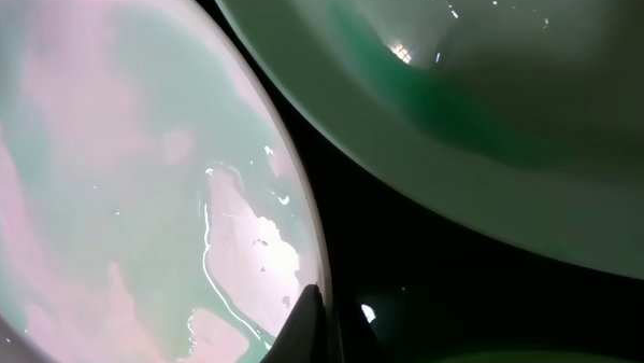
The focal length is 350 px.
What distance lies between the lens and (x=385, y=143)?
0.09 metres

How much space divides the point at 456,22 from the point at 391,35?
1.5 centimetres

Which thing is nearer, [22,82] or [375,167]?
[375,167]

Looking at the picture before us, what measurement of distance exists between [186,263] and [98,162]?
0.158ft

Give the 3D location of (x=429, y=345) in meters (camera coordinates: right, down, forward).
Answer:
(0.032, 0.048, 0.102)

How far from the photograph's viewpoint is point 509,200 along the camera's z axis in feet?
0.27

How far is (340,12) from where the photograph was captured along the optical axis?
3.50 inches

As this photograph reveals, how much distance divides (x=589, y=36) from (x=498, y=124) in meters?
0.02

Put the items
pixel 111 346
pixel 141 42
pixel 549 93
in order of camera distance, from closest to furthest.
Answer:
pixel 549 93 < pixel 141 42 < pixel 111 346

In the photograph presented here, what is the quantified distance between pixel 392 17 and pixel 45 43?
11.6 cm

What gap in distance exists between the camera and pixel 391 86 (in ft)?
0.29

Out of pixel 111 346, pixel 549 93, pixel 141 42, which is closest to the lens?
pixel 549 93

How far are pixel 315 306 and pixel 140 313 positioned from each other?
93mm

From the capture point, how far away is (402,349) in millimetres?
105

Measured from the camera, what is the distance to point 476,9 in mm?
77

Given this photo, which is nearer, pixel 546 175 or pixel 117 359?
pixel 546 175

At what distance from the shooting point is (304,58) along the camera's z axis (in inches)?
3.55

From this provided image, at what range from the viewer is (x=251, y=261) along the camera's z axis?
0.11 m

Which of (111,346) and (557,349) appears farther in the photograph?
(111,346)

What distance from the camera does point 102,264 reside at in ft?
0.44

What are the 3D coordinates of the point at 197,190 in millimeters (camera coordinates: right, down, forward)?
(-40, 3, 111)

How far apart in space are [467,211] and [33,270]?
17.4cm

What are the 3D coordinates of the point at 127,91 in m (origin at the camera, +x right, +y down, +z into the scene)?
(-0.063, -0.029, 0.112)
